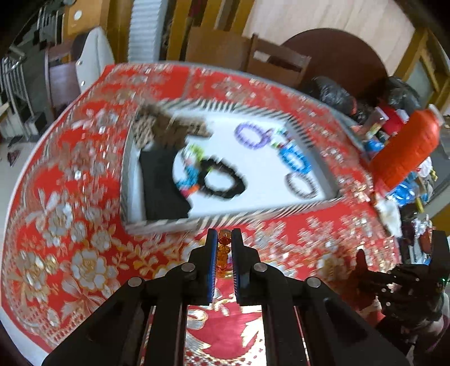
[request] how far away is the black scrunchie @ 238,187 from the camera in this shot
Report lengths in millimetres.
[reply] 237 mm.
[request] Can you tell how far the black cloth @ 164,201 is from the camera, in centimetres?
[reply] 17.2 cm.
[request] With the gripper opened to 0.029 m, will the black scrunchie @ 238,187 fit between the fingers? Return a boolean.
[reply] False
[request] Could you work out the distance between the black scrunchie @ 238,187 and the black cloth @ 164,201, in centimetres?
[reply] 10.5 cm.
